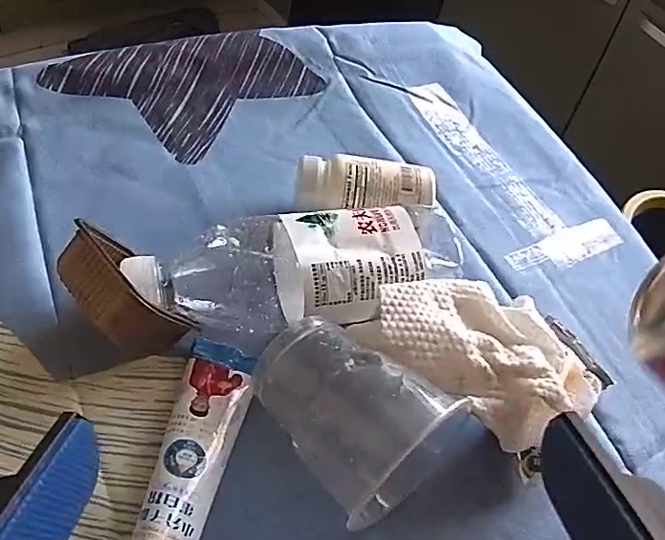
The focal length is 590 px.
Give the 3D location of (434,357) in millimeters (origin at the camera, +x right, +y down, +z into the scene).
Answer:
(48, 41, 270)

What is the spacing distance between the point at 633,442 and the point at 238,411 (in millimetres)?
238

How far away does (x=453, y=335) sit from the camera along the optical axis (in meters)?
0.27

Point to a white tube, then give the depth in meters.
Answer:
(186, 464), 0.244 meters

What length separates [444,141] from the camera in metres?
0.46

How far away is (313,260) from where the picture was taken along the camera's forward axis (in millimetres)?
288

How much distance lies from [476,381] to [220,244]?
0.14 meters

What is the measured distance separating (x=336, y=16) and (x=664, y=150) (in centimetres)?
102.3

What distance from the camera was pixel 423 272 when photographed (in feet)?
0.99

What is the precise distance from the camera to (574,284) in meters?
0.39

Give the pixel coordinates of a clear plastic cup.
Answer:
(363, 421)

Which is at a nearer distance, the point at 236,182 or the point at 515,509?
the point at 515,509

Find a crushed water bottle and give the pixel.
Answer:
(315, 269)

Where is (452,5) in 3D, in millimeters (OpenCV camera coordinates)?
(260, -569, 1161)

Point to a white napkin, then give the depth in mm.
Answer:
[477,355], 273 mm

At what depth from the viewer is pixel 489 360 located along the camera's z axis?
0.910 ft

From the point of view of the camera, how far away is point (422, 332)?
0.888ft

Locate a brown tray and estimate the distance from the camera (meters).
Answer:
(114, 288), 0.254 meters

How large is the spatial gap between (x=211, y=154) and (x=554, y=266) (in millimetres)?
256

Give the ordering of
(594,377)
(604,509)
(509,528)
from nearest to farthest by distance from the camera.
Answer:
(604,509), (509,528), (594,377)

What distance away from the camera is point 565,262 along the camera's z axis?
15.91 inches

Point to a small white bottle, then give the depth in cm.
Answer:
(367, 183), 34.9 cm

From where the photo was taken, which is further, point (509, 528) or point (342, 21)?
point (342, 21)
